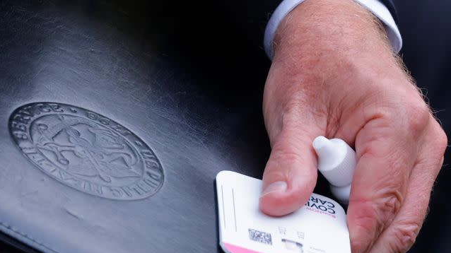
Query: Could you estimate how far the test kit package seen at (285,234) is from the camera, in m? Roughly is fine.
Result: 0.42 m
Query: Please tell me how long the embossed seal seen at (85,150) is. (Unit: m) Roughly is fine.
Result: 0.07 m
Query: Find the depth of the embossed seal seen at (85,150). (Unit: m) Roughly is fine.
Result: 0.42 m
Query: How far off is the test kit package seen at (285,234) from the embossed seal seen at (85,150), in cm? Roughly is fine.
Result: 9 cm
